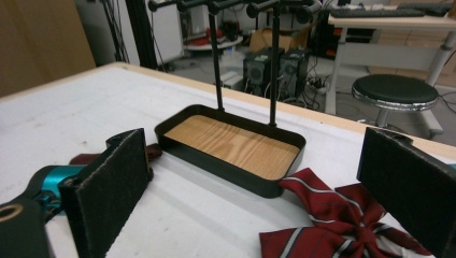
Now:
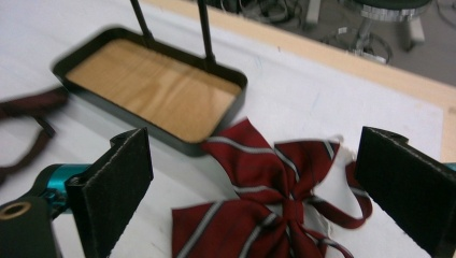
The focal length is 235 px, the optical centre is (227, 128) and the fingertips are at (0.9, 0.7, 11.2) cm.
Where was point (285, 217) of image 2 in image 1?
[360, 241]
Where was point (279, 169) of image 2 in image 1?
[344, 205]
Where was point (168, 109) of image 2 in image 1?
[242, 161]
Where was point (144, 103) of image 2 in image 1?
[223, 156]
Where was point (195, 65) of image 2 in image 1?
[258, 132]
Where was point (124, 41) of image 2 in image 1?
[201, 116]
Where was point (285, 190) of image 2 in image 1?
[355, 220]
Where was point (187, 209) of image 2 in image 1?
[273, 232]
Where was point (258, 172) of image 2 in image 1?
[327, 207]
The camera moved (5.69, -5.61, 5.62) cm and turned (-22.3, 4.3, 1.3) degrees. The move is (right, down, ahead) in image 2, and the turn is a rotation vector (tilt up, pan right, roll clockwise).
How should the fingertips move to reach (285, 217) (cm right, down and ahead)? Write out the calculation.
Same point in image 1: (360, 241)
Lens distortion: small
With the camera's turn undone = (360, 241) rotated by (22.3, -4.3, -1.3) degrees = (328, 137)
Parallax in y = 137 - 217 = -80 px
Pixels from centre = 137 - 128 = 9 px
Depth = (focal length * move down - pixels from centre * move ahead) / parallax = (235 * (-5.61) - 9 * 5.62) / (-80) = (-1318.35 - 50.58) / (-80) = -1368.93 / (-80) = 17.1 cm
Right of the camera = (x - centre x) * depth / focal length = (285 - 227) * 17.1 / 235 = 4.2 cm
Down from the camera = (y - centre y) * depth / focal length = (217 - 128) * 17.1 / 235 = 6.5 cm
From the fingertips = (right, down, depth) - fingertips = (4.2, 6.5, 17.1) - (0.9, 0.7, 11.2) = (3.3, 5.8, 5.9) cm
Would the fingertips close on that exact spot? no
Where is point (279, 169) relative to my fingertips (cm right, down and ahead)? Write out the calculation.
Same point in image 1: (344, 205)
Lens distortion: small
With the camera's turn undone = (344, 205) rotated by (22.3, -4.3, -1.3) degrees = (319, 108)
Parallax in y = 108 - 169 = -61 px
Pixels from centre = 108 - 128 = -20 px
Depth = (focal length * move down - pixels from centre * move ahead) / parallax = (235 * (-5.61) - (-20) * 5.62) / (-61) = (-1318.35 - (-112.4)) / (-61) = -1205.95 / (-61) = 19.8 cm
Right of the camera = (x - centre x) * depth / focal length = (279 - 227) * 19.8 / 235 = 4.4 cm
Down from the camera = (y - centre y) * depth / focal length = (169 - 128) * 19.8 / 235 = 3.5 cm
From the fingertips = (right, down, depth) - fingertips = (4.4, 3.5, 19.8) - (0.9, 0.7, 11.2) = (3.5, 2.8, 8.6) cm
Would the fingertips close on that exact spot? no
